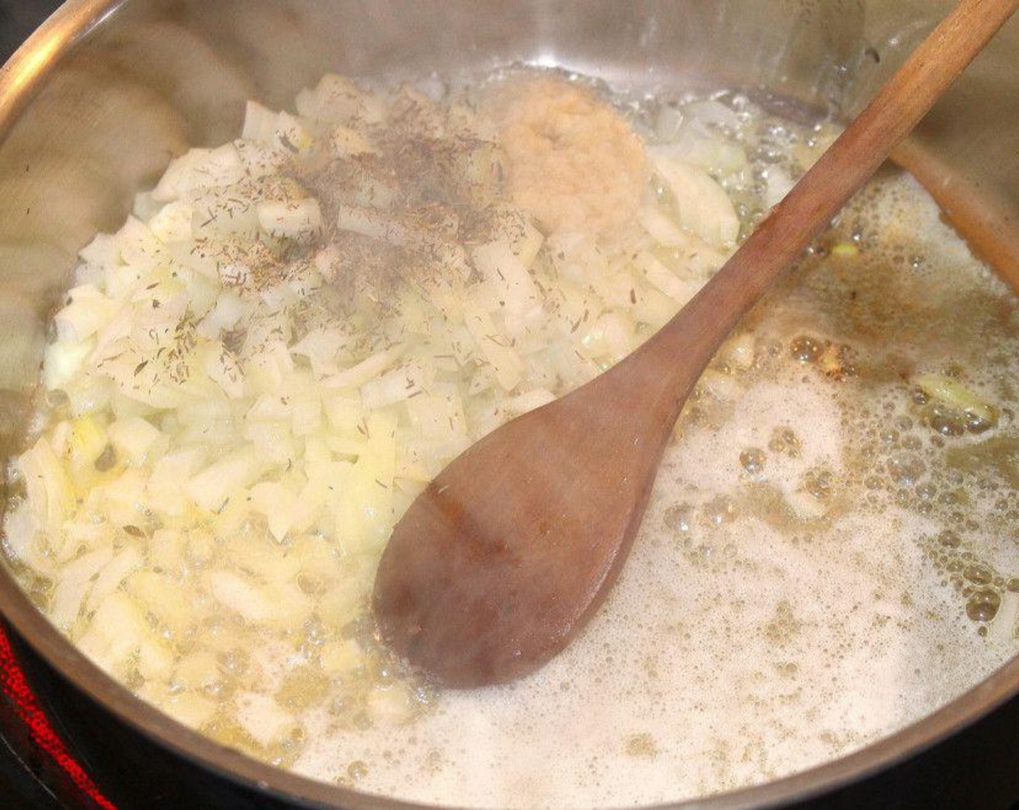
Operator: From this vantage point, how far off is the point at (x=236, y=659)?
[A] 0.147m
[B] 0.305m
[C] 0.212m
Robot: B
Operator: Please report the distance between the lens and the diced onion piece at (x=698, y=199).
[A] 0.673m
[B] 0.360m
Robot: B
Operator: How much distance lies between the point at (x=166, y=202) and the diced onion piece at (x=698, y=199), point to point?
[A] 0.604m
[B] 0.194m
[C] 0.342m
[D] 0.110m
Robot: D
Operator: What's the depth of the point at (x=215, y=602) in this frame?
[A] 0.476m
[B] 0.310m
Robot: B
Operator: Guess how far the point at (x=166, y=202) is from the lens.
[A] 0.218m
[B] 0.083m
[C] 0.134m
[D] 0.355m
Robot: D
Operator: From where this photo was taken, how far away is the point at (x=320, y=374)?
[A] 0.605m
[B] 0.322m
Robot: B
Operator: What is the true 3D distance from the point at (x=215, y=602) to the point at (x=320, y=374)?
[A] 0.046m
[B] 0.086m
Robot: A
